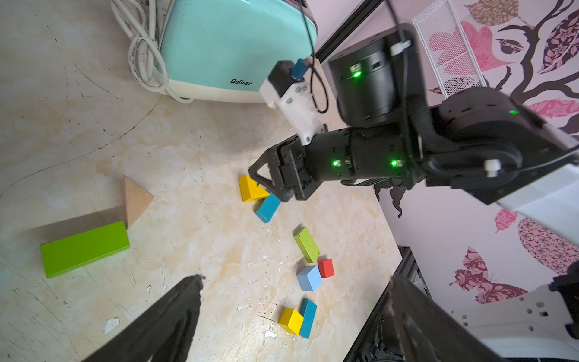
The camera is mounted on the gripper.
Which appears later when sweeping across the photo from right to left, the yellow block at pixel (292, 319) or the green block at pixel (73, 252)?
A) the yellow block B) the green block
B
Placing cropped thumbnails of the green block at pixel (73, 252) and the yellow block at pixel (292, 319) side by side in their original left-to-right order, which would be at the left end, the yellow block at pixel (292, 319) or the green block at pixel (73, 252)?
A) the yellow block B) the green block
B
If the yellow block at pixel (292, 319) gets picked up only if it is not farther from the camera than the green block at pixel (73, 252), does the yellow block at pixel (292, 319) get picked up?
A) yes B) no
B
Suppose you list the objects from nearest to farthest relative to the camera. Is the green block at pixel (73, 252) listed later than the yellow block at pixel (292, 319)?
A) yes B) no
B
